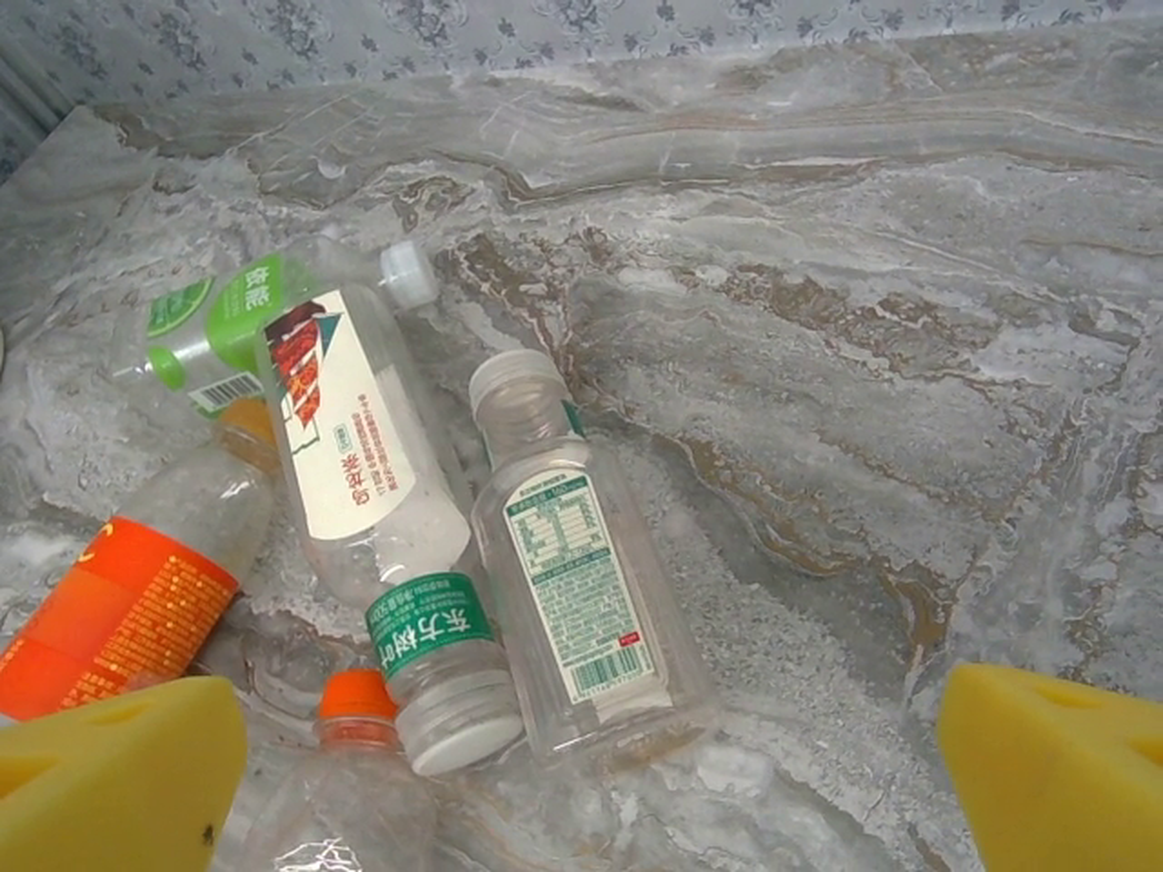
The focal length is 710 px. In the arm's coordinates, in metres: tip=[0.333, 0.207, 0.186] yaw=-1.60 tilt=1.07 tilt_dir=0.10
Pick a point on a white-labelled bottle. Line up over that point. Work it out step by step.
White-labelled bottle: at (353, 444)
Where the gripper would land: (719, 836)
Offset right in the image ~ -0.113 m
Offset up in the image ~ 0.126 m
Image right, in the arm's axes = (cos(yaw), sin(yaw)) = (cos(-1.60), sin(-1.60)) = (-0.029, -1.000)
Image up, in the arm's axes = (-sin(yaw), cos(yaw)) = (1.000, -0.029)
Move = offset right * image right + offset up * image up = -0.113 * (-0.029, -1.000) + 0.126 * (1.000, -0.029) = (0.129, 0.109) m
New position = tip + move = (0.333, 0.207) + (0.129, 0.109) = (0.462, 0.316) m
Length of the move = sqrt(0.129**2 + 0.109**2) = 0.169 m
Already lined up (within 0.02 m)? 0.169 >= 0.02, so no
